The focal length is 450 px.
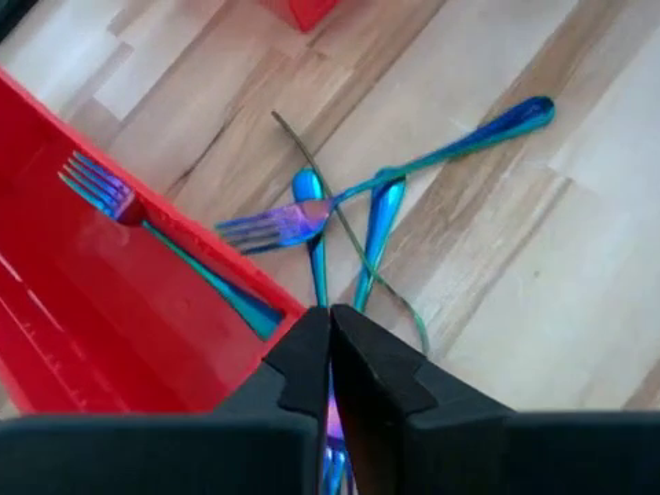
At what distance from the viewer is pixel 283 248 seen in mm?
269

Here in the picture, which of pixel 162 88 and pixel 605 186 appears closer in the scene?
pixel 605 186

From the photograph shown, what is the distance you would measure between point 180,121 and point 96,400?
19.9 cm

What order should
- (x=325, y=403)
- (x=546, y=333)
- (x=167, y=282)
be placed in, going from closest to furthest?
(x=325, y=403) < (x=546, y=333) < (x=167, y=282)

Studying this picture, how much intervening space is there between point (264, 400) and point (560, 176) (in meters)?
0.236

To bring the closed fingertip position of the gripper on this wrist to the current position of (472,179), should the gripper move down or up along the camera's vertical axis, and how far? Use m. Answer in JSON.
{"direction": "up", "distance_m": 0.058}

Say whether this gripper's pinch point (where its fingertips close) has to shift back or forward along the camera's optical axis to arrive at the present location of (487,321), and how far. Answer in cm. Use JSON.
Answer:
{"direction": "forward", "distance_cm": 12.3}

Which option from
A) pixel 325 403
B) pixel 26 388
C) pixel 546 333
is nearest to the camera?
pixel 325 403

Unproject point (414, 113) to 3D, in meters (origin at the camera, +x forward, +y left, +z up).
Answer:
(0.277, -0.051, 0.082)

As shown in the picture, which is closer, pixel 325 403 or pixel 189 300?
pixel 325 403

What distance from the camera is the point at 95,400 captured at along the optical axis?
20.5 cm

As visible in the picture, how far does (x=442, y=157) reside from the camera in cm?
26.1

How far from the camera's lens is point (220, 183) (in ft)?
0.960

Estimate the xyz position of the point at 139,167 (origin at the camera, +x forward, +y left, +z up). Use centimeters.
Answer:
(31.2, 13.8, 5.8)

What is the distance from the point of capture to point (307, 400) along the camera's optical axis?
6.1 centimetres

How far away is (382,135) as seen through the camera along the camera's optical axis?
277mm

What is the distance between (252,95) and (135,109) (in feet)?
0.318

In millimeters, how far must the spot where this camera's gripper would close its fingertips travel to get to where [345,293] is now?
143

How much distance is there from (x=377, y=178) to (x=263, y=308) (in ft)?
0.334

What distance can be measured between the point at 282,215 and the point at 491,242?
0.386 feet

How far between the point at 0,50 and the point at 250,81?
27.1 cm

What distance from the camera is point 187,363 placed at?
10.20 inches

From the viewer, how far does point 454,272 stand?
24.4 centimetres

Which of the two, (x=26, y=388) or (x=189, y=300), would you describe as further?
(x=189, y=300)

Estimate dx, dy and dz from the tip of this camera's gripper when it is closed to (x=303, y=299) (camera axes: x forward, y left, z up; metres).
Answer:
(0.147, 0.017, -0.010)

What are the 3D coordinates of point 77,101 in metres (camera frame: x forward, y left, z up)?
(0.346, 0.206, 0.120)

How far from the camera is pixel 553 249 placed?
237mm
